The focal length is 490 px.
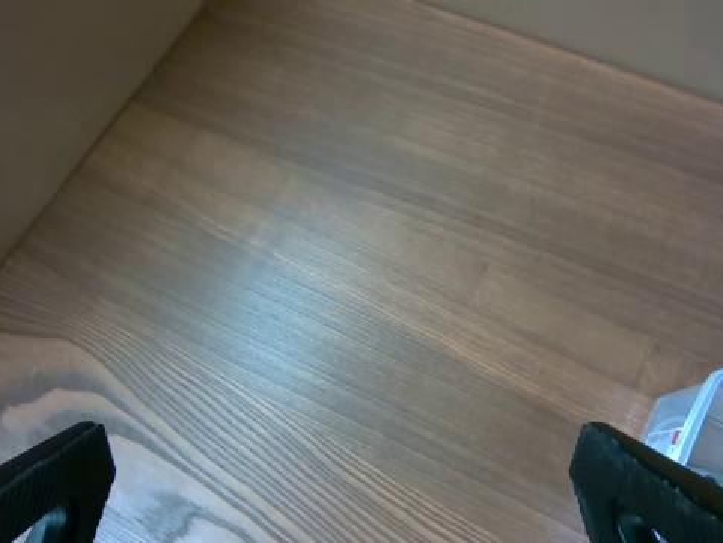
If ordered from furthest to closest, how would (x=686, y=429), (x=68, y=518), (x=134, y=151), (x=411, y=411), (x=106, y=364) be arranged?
(x=134, y=151) → (x=106, y=364) → (x=411, y=411) → (x=686, y=429) → (x=68, y=518)

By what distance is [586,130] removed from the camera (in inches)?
20.87

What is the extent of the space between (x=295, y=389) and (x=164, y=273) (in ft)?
0.62

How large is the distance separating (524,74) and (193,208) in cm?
40.3

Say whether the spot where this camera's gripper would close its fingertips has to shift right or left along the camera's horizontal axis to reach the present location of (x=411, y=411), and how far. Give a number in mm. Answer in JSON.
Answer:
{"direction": "right", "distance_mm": 49}

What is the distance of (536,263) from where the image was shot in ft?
1.59

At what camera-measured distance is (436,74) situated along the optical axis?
0.57 m

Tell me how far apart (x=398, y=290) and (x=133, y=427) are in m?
0.29

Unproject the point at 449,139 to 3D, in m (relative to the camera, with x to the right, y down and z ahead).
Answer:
(0.096, -0.144, 0.539)

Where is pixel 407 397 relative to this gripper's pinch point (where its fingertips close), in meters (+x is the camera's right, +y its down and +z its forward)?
(0.046, 0.081, 0.355)

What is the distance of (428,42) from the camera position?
0.58 metres

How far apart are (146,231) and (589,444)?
52.1 centimetres

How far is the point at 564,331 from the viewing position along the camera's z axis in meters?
0.46

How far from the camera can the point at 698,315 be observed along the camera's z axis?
1.499ft

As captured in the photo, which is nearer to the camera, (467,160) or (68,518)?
(68,518)

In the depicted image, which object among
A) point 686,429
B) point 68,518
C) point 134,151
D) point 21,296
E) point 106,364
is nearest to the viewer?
point 68,518

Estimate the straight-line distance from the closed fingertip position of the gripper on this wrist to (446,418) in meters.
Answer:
0.37

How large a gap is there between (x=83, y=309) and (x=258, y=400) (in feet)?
0.70

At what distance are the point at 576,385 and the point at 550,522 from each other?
0.387 feet

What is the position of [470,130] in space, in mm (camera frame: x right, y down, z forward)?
(120, -155, 540)

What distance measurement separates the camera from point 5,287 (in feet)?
1.69

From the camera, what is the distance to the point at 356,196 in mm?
523

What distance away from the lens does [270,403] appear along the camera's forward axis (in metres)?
0.46

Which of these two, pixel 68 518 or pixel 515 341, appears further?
pixel 515 341

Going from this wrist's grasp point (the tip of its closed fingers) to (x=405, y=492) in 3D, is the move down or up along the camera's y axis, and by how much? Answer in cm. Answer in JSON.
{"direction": "down", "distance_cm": 15.7}

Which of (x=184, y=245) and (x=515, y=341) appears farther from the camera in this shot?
(x=184, y=245)

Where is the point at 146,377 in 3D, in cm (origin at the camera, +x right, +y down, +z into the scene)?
(-21.1, 10.4, 47.2)
